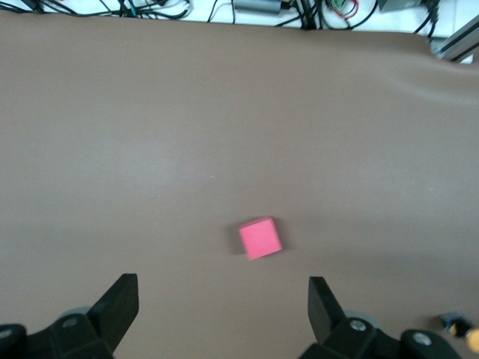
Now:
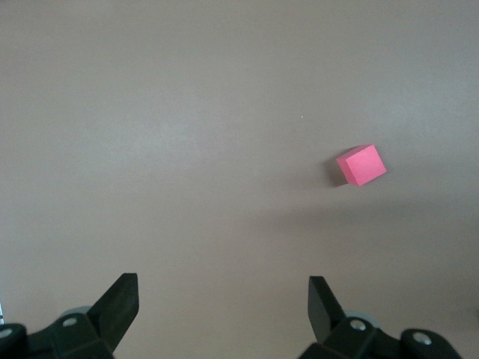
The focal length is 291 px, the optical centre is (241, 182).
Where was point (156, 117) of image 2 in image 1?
[69, 151]
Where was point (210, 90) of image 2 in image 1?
[126, 133]
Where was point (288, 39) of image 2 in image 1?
[211, 97]
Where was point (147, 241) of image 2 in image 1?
[33, 276]
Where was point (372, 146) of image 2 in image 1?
[270, 219]
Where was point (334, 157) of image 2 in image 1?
[240, 222]
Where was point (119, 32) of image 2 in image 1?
[50, 64]
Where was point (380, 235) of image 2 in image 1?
[277, 314]
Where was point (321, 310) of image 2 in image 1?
on the gripper
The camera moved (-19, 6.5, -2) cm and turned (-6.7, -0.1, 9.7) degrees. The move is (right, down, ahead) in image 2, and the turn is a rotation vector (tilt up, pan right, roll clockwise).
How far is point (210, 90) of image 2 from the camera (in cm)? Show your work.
In image 1: (126, 133)
Lens distortion: small
Without the rotation = (126, 133) rotated by (6.7, 0.1, -9.7) degrees = (114, 118)
Shift in x = 114 − 210 = -96 px
Pixels from centre = 114 − 241 = -127 px
Depth = (focal length × move right − pixels from centre × move ahead) / shift = (291 × (-19) − (-127) × (-2)) / (-96) = (-5529 − 254) / (-96) = -5783 / (-96) = 60.2 cm
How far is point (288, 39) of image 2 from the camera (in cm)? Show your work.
In image 1: (211, 97)
Lens distortion: small
Without the rotation = (211, 97) rotated by (6.7, 0.1, -9.7) degrees = (193, 65)
Shift in x = 193 − 288 = -95 px
Pixels from centre = 193 − 241 = -48 px
Depth = (focal length × move right − pixels from centre × move ahead) / shift = (291 × (-19) − (-48) × (-2)) / (-95) = (-5529 − 96) / (-95) = -5625 / (-95) = 59.2 cm
